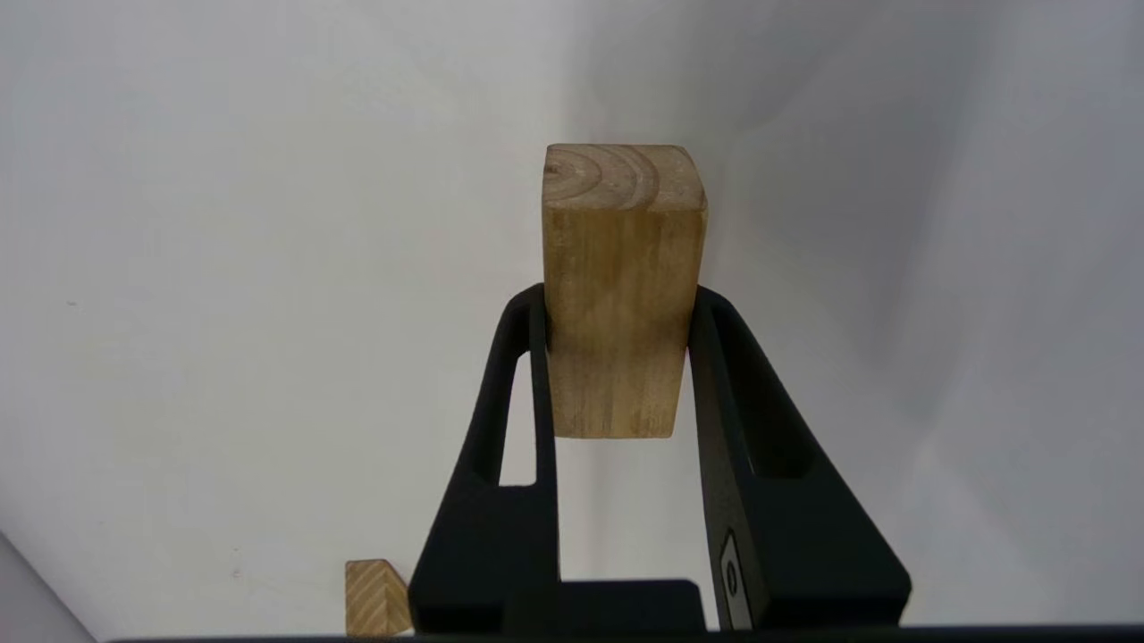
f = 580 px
> How broad is the arched block near (x=620, y=232), in millimeters?
29
> how long the arched block near (x=620, y=232) in real life
(Unit: millimeters)
63
> Nearer to camera: the arched block near (x=620, y=232), or the small triangular block near (x=376, y=596)?
arched block
